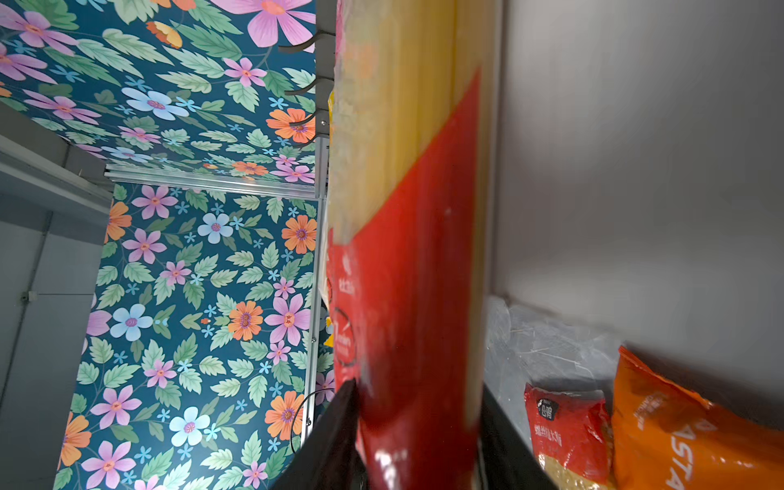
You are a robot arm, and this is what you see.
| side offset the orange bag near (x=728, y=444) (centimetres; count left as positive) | -25.9 |
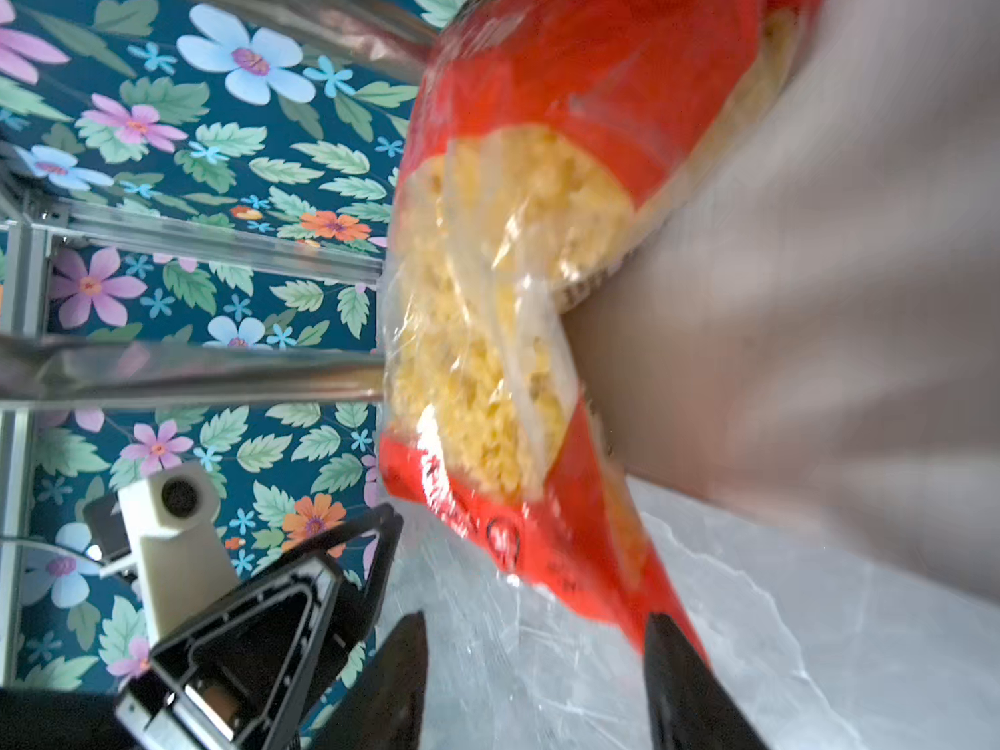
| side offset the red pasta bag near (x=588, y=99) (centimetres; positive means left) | -1.6 |
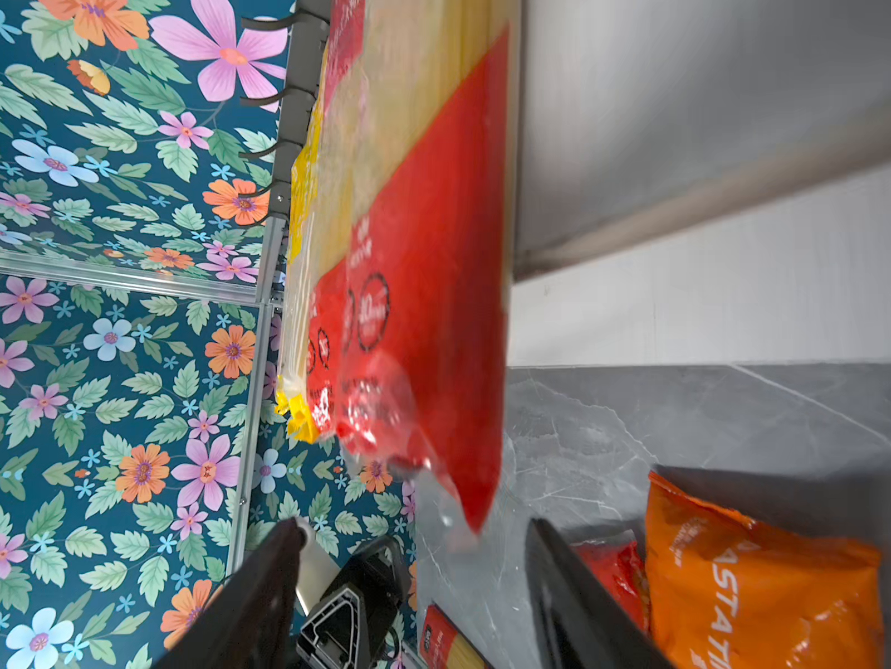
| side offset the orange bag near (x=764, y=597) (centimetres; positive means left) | -24.7 |
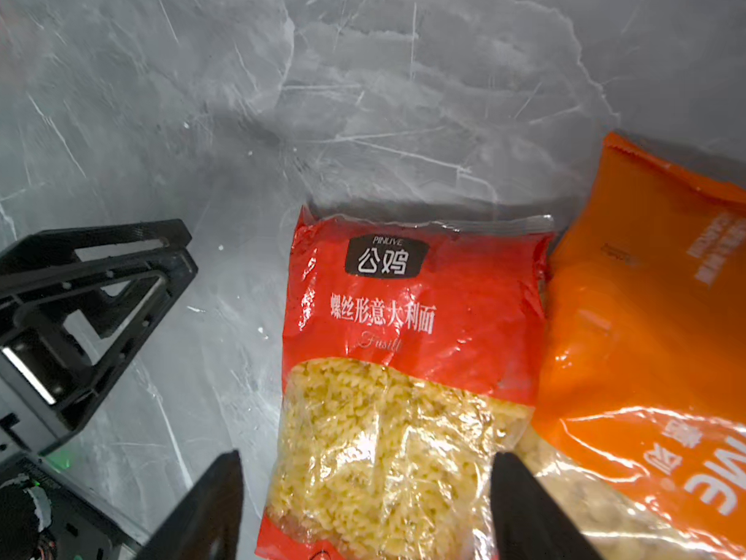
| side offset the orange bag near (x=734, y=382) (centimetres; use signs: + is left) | -15.2 |
